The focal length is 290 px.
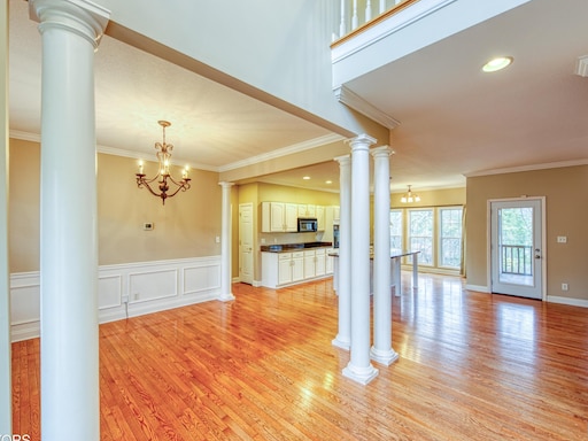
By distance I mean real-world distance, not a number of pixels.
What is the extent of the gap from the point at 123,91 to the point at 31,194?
2455 millimetres

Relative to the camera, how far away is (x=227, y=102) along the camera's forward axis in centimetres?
265

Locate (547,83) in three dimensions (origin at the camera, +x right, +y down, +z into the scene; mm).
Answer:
(1994, -1082, 2270)

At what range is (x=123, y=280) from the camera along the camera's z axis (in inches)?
177

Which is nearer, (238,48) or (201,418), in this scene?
(238,48)

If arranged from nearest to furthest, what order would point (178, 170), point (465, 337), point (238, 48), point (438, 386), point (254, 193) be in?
1. point (238, 48)
2. point (438, 386)
3. point (465, 337)
4. point (178, 170)
5. point (254, 193)

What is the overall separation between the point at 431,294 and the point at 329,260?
9.10ft

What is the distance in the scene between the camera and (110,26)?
1194mm

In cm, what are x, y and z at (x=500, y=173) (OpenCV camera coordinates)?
(426, -96, 597)

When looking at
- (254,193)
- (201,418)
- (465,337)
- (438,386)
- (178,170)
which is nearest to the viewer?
(201,418)

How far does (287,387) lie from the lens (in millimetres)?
2617

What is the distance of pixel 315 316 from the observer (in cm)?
460

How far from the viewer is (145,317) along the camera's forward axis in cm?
456

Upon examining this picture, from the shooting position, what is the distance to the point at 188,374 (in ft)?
9.32

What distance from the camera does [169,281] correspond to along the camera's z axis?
16.5 feet

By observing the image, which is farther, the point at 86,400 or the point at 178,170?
the point at 178,170

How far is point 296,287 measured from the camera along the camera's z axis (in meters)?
6.68

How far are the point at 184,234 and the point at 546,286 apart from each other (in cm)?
678

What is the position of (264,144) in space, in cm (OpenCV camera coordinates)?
(-40, -105, 395)

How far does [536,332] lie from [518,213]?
9.17ft

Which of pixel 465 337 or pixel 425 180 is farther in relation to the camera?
pixel 425 180

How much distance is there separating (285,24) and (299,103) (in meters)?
0.51

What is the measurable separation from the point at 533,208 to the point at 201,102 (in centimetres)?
630
